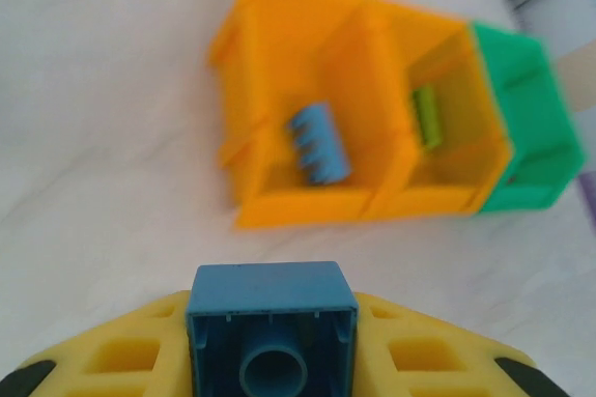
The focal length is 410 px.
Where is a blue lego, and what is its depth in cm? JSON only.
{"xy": [271, 333], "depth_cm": 7.5}
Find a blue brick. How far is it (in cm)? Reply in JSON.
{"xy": [317, 144], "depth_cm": 31.9}
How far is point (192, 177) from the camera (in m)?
0.299
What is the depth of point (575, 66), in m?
0.591
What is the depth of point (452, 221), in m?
0.404
